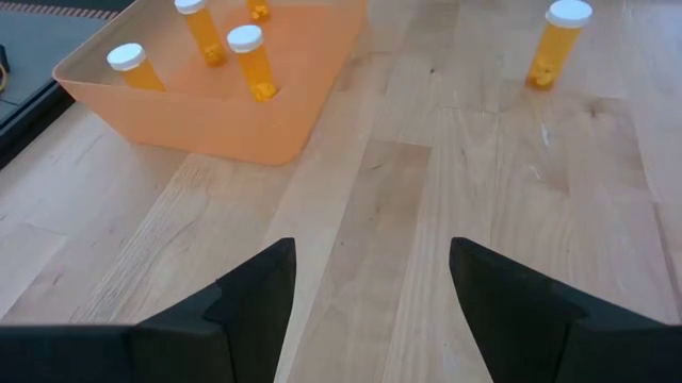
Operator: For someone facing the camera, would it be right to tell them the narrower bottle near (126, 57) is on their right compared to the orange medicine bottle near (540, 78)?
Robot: Yes.
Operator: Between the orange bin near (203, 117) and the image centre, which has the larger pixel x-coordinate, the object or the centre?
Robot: The centre.
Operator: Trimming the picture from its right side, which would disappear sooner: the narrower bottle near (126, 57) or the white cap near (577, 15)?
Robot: The white cap.
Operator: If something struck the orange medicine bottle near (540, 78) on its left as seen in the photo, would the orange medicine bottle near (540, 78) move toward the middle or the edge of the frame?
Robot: The edge.
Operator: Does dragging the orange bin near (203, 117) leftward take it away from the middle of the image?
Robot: Yes.
